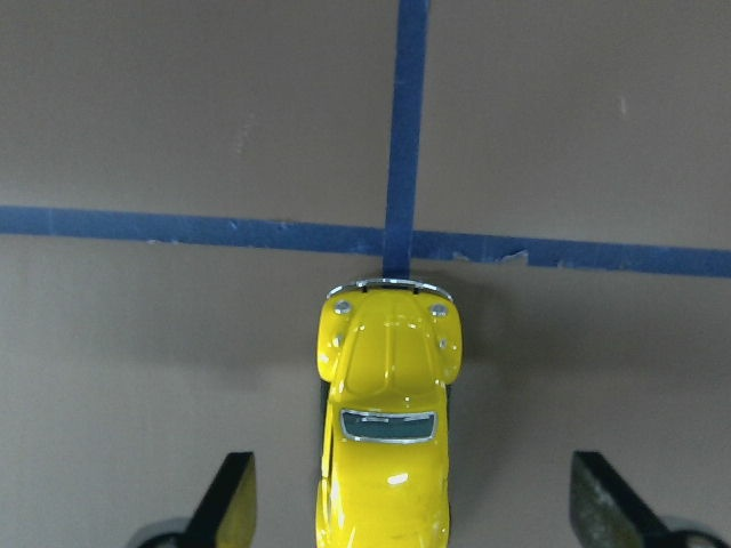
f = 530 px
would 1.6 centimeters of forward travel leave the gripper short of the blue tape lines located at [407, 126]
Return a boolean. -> True
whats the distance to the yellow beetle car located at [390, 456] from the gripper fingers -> Around 0.7 centimeters, I'd say.
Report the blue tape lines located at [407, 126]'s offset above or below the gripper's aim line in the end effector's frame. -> It's 10.5 centimeters up in the gripper's frame.
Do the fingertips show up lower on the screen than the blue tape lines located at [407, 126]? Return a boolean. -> True.
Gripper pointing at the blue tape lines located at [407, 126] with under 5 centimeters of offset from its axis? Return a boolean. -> False
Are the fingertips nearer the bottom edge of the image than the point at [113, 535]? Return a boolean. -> False.
